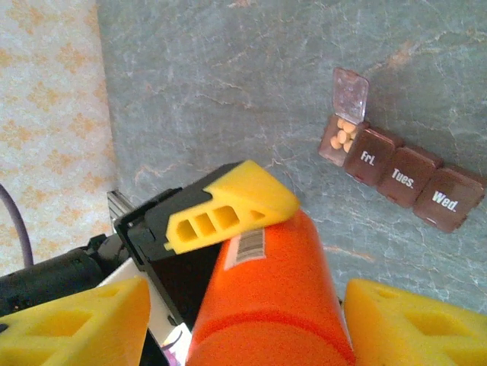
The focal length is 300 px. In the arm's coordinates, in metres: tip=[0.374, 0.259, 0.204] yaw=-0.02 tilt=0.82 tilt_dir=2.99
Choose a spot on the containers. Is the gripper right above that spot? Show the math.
Containers: pixel (396, 171)
Going straight down, the gripper lands at: (247, 292)
Error right in the picture ~ -0.018 m, ignoring height (the point only appears right of the landing spot because of the viewpoint)
Error up in the picture ~ -0.001 m
Picture right, in the arm's axes = (cos(yaw), sin(yaw)) = (cos(-0.02), sin(-0.02)) = (1.000, -0.020)
Picture up, in the arm's axes = (-sin(yaw), cos(yaw)) = (0.020, 1.000)
Move = error right * picture right + error up * picture up = -0.018 * (1.000, -0.020) + (-0.001) * (0.020, 1.000) = (-0.018, -0.001) m
New position = tip + move = (0.374, 0.259) + (-0.018, -0.001) = (0.356, 0.258) m
Distance to move = sqrt((-0.018)**2 + (-0.001)**2) = 0.018 m
Lined up (within 0.02 m)? 0.018 < 0.02, so yes
